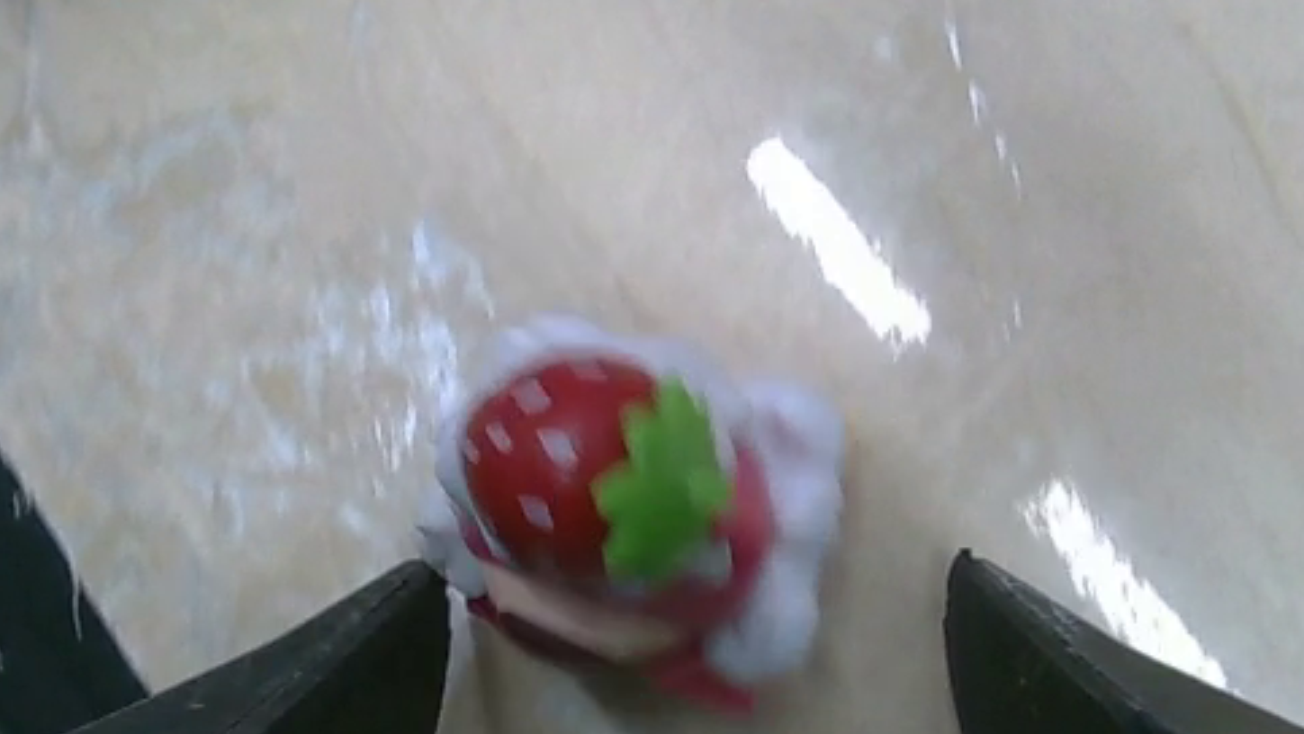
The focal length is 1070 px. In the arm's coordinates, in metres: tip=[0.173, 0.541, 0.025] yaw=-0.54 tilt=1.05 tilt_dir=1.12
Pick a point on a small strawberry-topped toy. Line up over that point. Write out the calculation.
Small strawberry-topped toy: at (633, 514)
Spot straight below the gripper: (694, 583)
Gap right in the image ≈ 0.004 m
Gap up in the image ≈ 0.003 m
Image right, in the arm's axes = (cos(yaw), sin(yaw)) = (cos(-0.54), sin(-0.54)) = (0.858, -0.514)
Image up, in the arm's axes = (-sin(yaw), cos(yaw)) = (0.514, 0.858)
Move = gap right · image right + gap up · image up = 0.004 · (0.858, -0.514) + 0.003 · (0.514, 0.858) = (0.005, 0.001) m
Target = tip + move = (0.173, 0.541) + (0.005, 0.001) = (0.178, 0.542) m
Length of the move = √(0.005² + 0.001²) = 0.005 m
Lined up before the move (within 0.02 m)? 0.005 < 0.02, so yes
